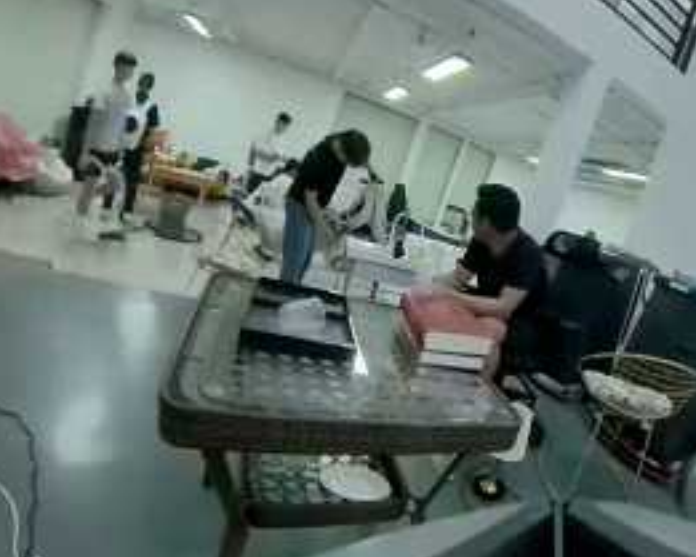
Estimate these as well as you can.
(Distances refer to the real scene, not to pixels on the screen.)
spatial distance pixel x=278, y=382 to pixel x=361, y=243 - 2.3 m
the table at pixel x=326, y=398 depth estimate - 0.7 m
